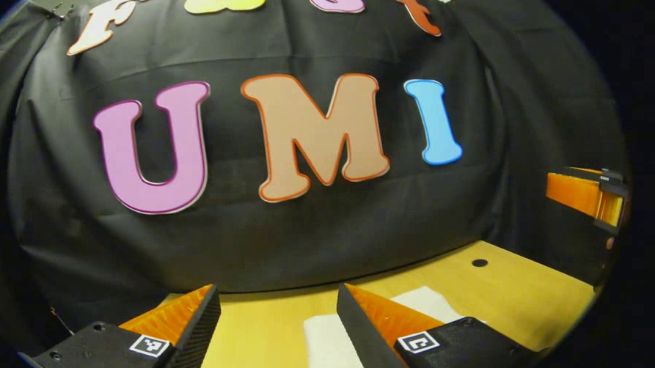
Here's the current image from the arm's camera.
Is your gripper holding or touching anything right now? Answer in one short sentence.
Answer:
No, the gripper's fingers are open with nothing held between them.
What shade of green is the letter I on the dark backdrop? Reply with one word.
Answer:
Blue
Compute the depth of the light wooden counter at (273, 350) in camera coordinates. Use centimetres. Leave out the unit.
Answer:
32
I'd like the distance from the camera to the black cloth at (265, 240). Use centimetres. Leave out the unit.
Answer:
37
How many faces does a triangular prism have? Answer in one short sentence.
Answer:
A triangular prism has five faces.
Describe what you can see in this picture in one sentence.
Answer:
Colorful letters, including a purple U, a tan M with an orange edge and a blue I, are fixed to a black cloth backdrop behind a yellowish table with a white cloth-like item on it, while orange and black gripper fingers reach in from the bottom.
Is the point at (179, 97) or is the point at (236, 289) the farther one from the camera?
Answer:
point at (236, 289)
